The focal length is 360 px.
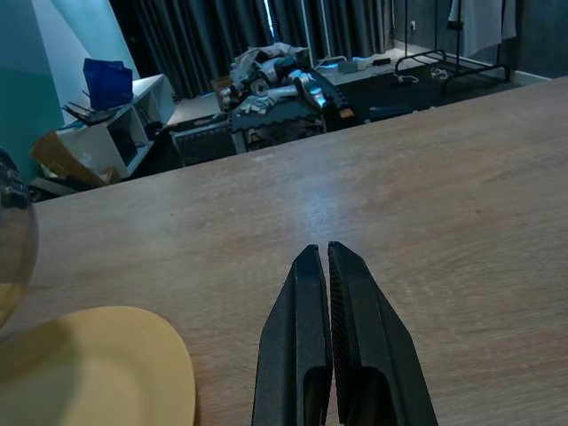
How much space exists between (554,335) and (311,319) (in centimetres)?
16.7

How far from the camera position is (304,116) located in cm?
160.6

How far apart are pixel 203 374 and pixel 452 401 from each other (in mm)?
124

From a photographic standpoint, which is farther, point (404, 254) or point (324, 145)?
point (324, 145)

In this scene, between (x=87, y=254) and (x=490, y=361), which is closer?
(x=490, y=361)

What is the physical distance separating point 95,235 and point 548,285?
15.03 inches

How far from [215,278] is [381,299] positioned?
20.7 centimetres

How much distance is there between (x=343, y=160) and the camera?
1.273ft

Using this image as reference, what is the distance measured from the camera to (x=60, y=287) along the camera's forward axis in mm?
307

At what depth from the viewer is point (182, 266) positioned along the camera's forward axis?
0.29m

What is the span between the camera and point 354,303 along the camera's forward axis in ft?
0.25

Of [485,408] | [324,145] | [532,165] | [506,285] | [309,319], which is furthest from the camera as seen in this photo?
[324,145]

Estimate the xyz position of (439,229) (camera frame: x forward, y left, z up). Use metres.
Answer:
(0.259, -0.112, -0.013)

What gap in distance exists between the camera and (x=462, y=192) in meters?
0.29

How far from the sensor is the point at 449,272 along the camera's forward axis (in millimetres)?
224

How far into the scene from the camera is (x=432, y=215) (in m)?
0.28

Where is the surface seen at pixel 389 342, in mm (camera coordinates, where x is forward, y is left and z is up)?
(70, -21, -26)

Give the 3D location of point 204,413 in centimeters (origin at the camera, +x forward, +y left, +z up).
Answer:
(17.8, 3.9, -9.9)

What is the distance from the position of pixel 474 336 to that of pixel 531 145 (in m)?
0.23

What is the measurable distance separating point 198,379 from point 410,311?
12.4 centimetres

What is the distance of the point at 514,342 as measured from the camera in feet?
0.58

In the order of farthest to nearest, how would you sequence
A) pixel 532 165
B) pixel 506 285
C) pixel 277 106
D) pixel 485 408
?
pixel 277 106, pixel 532 165, pixel 506 285, pixel 485 408

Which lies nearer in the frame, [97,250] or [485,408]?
[485,408]
